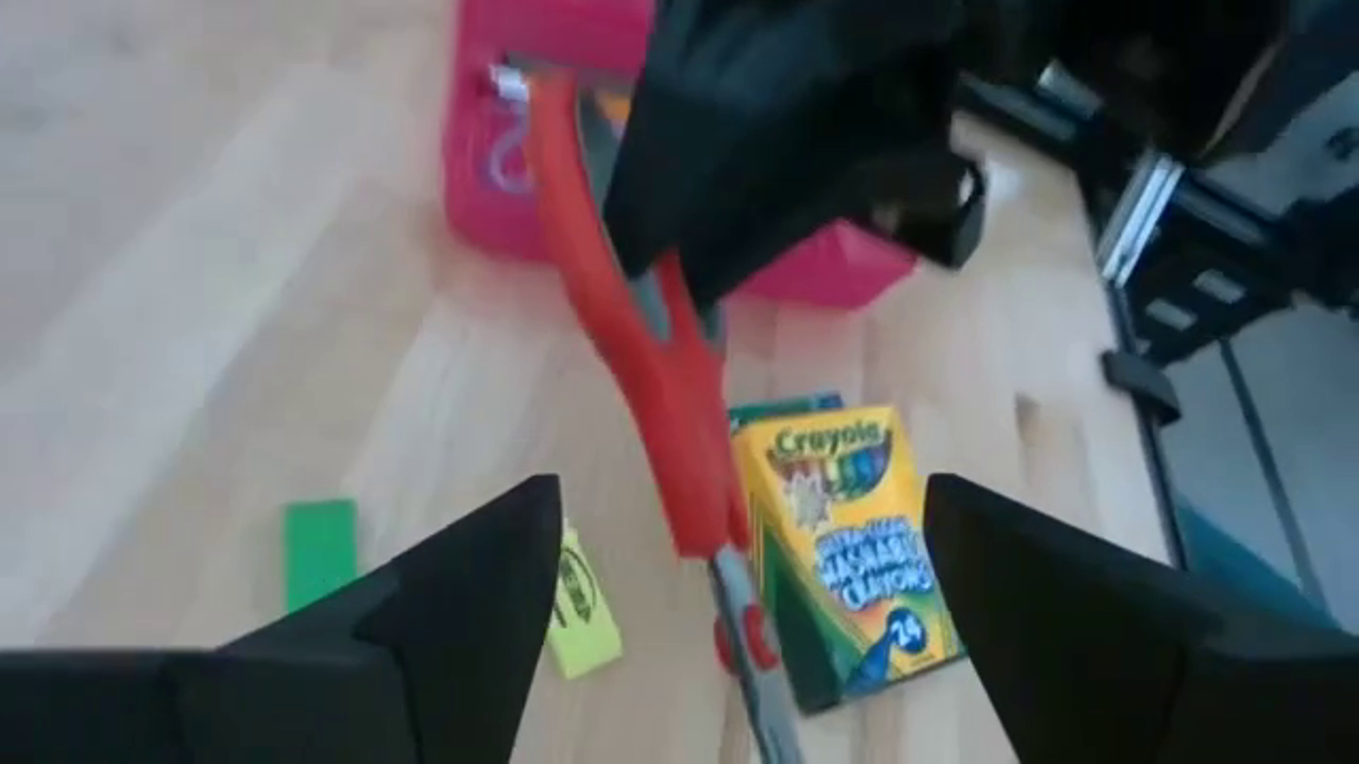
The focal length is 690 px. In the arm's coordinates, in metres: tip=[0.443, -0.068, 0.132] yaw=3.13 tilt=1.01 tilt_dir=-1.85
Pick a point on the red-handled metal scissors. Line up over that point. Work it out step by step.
Red-handled metal scissors: at (652, 336)
Spot straight below the gripper: (731, 523)
Gap right in the picture: about -0.017 m
Gap up in the picture: about 0.028 m
Picture right, in the arm's axes = (cos(yaw), sin(yaw)) = (cos(3.13), sin(3.13)) = (-1.000, 0.012)
Picture up, in the arm's axes = (-sin(yaw), cos(yaw)) = (-0.012, -1.000)
Move = gap right * picture right + gap up * picture up = -0.017 * (-1.000, 0.012) + 0.028 * (-0.012, -1.000) = (0.017, -0.028) m
Target = tip + move = (0.443, -0.068) + (0.017, -0.028) = (0.460, -0.096) m
Length of the move = sqrt(0.017^2 + (-0.028)^2) = 0.033 m
Lined up already (within 0.02 m)? 0.033 >= 0.02, so no
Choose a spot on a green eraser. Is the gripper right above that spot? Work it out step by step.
Green eraser: at (319, 521)
Spot straight below the gripper: (731, 523)
Gap right in the picture: about -0.074 m
Gap up in the picture: about 0.036 m
Picture right, in the arm's axes = (cos(yaw), sin(yaw)) = (cos(3.13), sin(3.13)) = (-1.000, 0.012)
Picture up, in the arm's axes = (-sin(yaw), cos(yaw)) = (-0.012, -1.000)
Move = gap right * picture right + gap up * picture up = -0.074 * (-1.000, 0.012) + 0.036 * (-0.012, -1.000) = (0.074, -0.037) m
Target = tip + move = (0.443, -0.068) + (0.074, -0.037) = (0.517, -0.105) m
Length of the move = sqrt(0.074^2 + (-0.037)^2) = 0.083 m
Lined up (within 0.02 m)? 0.083 >= 0.02, so no
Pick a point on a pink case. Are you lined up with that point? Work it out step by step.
Pink case: at (578, 32)
Spot straight below the gripper: (731, 523)
Gap right in the picture: about -0.028 m
Gap up in the picture: about 0.282 m
Picture right, in the arm's axes = (cos(yaw), sin(yaw)) = (cos(3.13), sin(3.13)) = (-1.000, 0.012)
Picture up, in the arm's axes = (-sin(yaw), cos(yaw)) = (-0.012, -1.000)
Move = gap right * picture right + gap up * picture up = -0.028 * (-1.000, 0.012) + 0.282 * (-0.012, -1.000) = (0.025, -0.282) m
Target = tip + move = (0.443, -0.068) + (0.025, -0.282) = (0.468, -0.350) m
Length of the move = sqrt(0.025^2 + (-0.282)^2) = 0.283 m
Lined up (within 0.02 m)? 0.283 >= 0.02, so no
